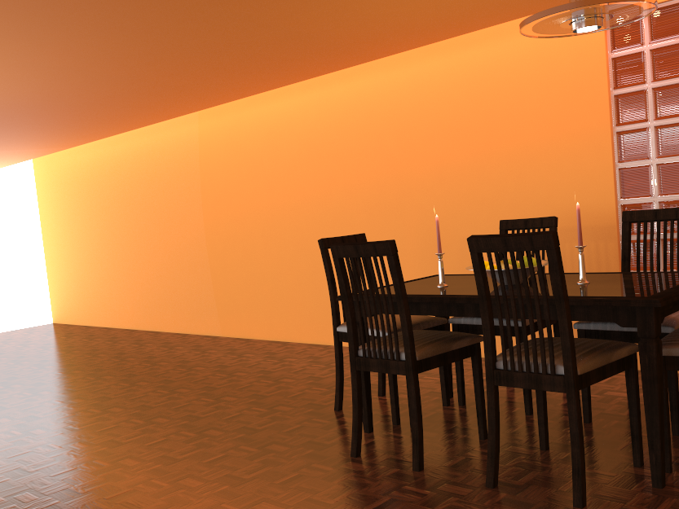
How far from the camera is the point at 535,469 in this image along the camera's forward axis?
94.6 inches

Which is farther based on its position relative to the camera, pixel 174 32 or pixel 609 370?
pixel 174 32

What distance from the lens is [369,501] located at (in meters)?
2.25

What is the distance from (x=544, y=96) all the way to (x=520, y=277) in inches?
57.0

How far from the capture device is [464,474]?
241 centimetres

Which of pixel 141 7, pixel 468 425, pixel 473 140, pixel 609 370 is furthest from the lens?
pixel 473 140

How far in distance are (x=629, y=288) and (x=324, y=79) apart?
294cm

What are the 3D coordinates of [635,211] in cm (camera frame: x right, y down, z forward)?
(122, -18, 304)

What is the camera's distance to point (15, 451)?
123 inches

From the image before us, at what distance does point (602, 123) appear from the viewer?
3.59m

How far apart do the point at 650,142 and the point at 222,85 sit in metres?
2.31

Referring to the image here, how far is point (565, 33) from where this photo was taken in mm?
2656

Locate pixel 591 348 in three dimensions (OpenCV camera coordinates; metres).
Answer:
(0.78, 0.29, 2.26)

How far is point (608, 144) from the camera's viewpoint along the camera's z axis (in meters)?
3.58

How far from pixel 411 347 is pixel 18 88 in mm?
2575

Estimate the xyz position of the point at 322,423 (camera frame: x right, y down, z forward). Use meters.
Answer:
(-0.08, 0.74, 3.14)

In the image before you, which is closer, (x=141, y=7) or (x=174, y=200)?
(x=141, y=7)

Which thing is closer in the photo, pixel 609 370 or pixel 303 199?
pixel 609 370

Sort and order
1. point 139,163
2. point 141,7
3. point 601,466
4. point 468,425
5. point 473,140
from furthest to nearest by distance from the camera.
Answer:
point 139,163 > point 473,140 > point 468,425 > point 141,7 > point 601,466

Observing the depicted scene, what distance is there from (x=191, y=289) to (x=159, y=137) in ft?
4.37

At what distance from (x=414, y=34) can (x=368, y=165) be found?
1258 millimetres

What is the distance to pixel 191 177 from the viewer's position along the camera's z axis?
590cm

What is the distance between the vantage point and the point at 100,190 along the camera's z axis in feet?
22.7
